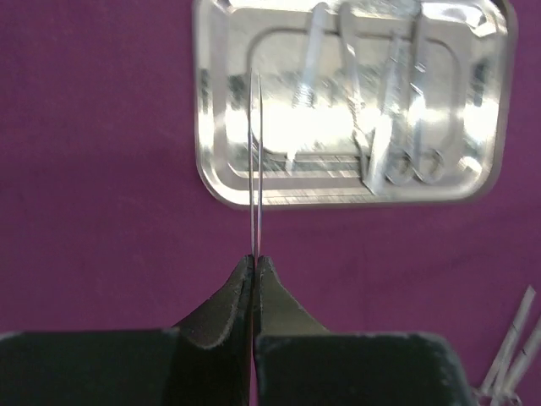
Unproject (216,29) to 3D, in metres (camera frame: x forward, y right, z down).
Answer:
(0.224, -0.041, -0.121)

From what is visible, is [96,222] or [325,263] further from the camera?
[325,263]

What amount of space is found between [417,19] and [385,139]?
9.3 centimetres

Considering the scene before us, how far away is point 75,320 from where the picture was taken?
24.1 centimetres

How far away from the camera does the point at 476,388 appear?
0.322 meters

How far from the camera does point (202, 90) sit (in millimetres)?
229

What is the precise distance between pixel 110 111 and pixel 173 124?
0.042 metres

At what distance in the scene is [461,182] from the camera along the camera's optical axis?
0.278 metres

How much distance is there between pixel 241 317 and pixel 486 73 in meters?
0.290

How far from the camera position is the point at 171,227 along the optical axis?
0.242m

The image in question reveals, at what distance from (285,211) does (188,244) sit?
3.05 inches

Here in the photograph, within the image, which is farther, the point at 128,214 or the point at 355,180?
the point at 355,180

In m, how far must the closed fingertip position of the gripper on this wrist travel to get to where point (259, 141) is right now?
0.117

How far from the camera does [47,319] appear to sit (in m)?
0.238

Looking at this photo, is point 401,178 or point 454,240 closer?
point 401,178

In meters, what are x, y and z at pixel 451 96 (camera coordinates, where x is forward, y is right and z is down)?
(0.263, 0.142, -0.088)

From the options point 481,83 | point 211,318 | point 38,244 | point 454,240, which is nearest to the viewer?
point 211,318

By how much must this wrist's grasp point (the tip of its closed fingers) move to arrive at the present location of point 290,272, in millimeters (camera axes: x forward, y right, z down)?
(117, 20, 29)

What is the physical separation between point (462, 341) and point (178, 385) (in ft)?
1.144

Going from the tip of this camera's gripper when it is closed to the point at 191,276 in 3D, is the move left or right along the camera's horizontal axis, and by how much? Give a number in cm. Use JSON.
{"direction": "left", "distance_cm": 5.6}

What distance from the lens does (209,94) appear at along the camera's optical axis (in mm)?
230

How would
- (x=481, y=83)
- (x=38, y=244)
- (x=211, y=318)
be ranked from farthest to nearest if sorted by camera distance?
(x=481, y=83)
(x=38, y=244)
(x=211, y=318)

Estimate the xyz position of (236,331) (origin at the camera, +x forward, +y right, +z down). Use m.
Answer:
(0.072, -0.009, 0.027)

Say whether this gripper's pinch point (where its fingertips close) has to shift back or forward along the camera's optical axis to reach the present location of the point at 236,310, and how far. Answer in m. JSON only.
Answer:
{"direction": "back", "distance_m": 0.062}

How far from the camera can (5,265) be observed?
226mm

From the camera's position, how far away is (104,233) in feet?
0.770
